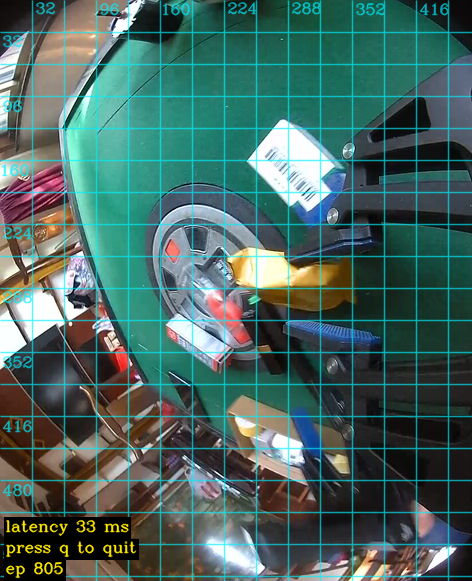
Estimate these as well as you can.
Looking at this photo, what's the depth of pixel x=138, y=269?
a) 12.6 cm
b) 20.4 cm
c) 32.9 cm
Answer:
c
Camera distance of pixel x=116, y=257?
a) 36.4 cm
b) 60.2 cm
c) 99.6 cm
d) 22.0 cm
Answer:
a
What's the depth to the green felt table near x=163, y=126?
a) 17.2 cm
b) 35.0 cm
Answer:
a
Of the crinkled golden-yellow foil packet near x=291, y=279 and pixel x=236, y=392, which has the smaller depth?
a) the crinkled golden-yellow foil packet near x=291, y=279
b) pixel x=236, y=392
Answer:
a
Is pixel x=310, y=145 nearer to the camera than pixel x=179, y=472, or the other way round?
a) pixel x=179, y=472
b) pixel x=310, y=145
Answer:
b
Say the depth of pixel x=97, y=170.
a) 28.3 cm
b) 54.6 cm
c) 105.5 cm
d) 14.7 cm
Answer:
a
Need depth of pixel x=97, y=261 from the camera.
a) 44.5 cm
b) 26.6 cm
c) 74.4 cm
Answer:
a
